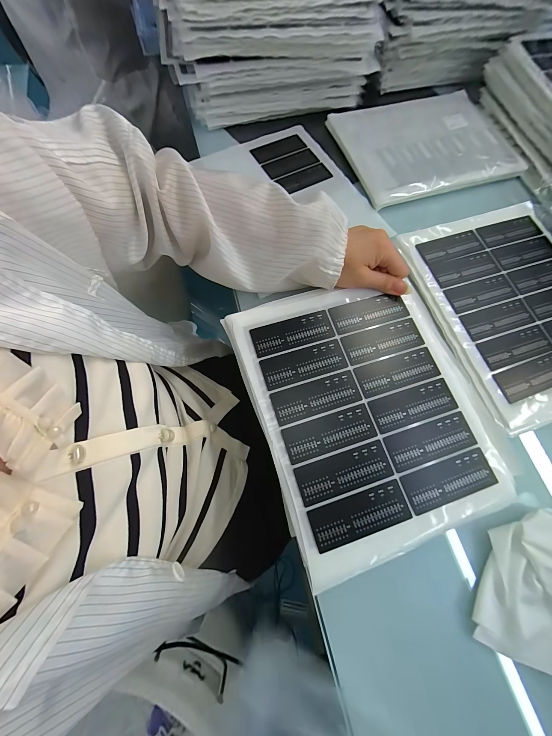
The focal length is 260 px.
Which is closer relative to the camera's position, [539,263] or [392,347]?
[392,347]

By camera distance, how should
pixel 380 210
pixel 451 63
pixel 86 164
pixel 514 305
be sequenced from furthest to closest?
pixel 451 63
pixel 380 210
pixel 514 305
pixel 86 164

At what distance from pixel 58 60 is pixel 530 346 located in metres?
1.24

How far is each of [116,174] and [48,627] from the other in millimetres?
350

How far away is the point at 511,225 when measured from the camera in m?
0.37

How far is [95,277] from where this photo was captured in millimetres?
258

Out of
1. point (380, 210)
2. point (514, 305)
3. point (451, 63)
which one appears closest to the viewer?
point (514, 305)

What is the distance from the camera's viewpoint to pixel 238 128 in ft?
1.48

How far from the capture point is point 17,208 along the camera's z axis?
7.38 inches

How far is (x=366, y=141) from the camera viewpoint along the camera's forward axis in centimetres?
42.6

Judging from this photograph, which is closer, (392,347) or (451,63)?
(392,347)

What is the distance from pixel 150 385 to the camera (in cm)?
27.6

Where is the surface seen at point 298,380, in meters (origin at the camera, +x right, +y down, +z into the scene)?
(0.024, 0.014, 0.281)

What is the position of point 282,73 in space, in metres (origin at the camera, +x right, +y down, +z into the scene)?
(0.010, -0.451, 0.397)

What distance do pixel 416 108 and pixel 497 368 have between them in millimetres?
479

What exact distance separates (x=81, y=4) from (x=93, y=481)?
3.969 feet

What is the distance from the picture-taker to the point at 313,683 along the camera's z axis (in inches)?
8.17

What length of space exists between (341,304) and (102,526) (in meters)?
0.31

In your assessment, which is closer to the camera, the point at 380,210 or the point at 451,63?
the point at 380,210

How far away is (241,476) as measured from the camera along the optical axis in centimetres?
37.0

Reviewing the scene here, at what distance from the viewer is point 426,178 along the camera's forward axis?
399mm

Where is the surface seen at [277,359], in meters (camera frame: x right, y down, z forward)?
(0.001, -0.010, 0.288)

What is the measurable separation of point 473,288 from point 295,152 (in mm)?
352
